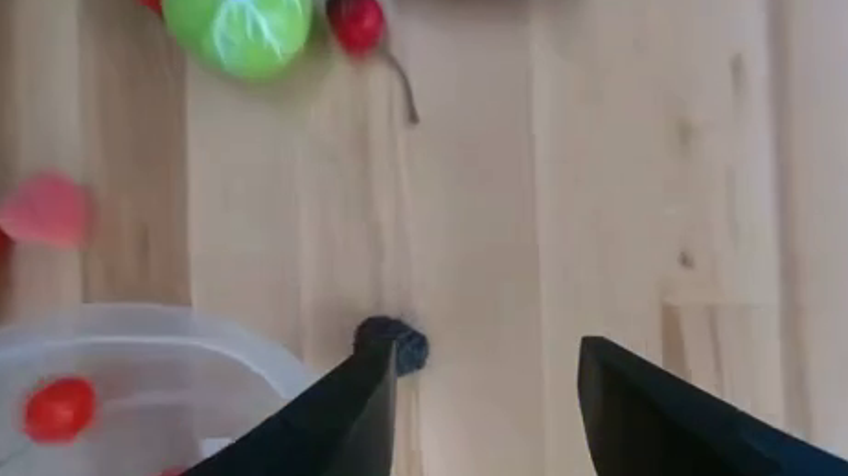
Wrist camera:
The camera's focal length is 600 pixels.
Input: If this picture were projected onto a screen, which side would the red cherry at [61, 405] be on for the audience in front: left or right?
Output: left
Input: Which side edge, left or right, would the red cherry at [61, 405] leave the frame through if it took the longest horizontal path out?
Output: right
